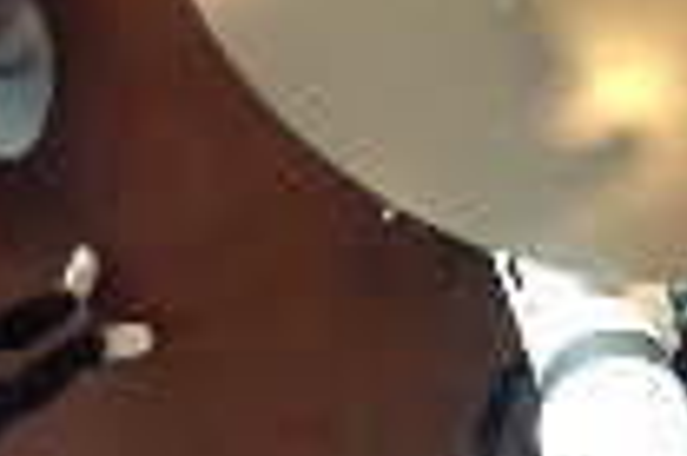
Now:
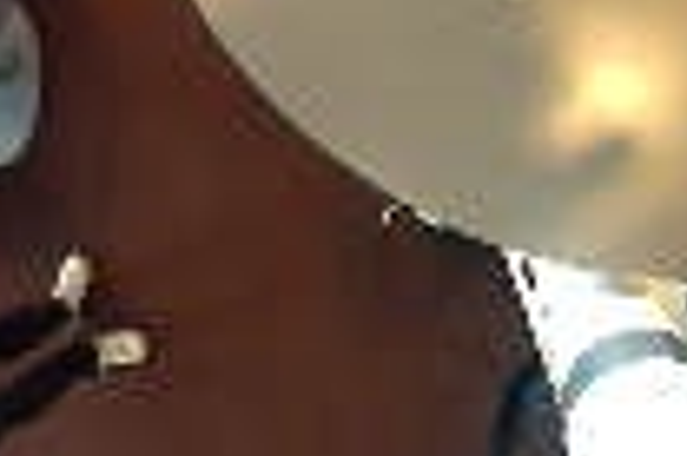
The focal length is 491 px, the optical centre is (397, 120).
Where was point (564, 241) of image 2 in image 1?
[555, 242]
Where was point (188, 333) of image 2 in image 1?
[193, 328]
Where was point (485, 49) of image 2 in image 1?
[475, 56]
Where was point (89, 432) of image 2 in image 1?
[94, 423]
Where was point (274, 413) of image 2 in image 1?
[275, 408]
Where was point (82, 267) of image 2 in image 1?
[90, 261]
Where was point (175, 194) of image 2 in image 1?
[181, 191]
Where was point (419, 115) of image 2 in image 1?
[411, 119]
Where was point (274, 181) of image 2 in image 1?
[279, 180]
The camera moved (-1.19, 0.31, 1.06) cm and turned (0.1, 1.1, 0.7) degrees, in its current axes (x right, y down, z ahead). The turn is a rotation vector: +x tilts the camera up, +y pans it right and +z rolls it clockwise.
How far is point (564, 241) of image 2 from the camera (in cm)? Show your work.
Same point in image 1: (555, 242)
Lens distortion: too large to triangulate
Estimated depth ≈ 32.7 cm
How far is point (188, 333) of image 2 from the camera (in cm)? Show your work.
Same point in image 1: (193, 328)
Lens distortion: too large to triangulate
Estimated depth ≈ 129.1 cm
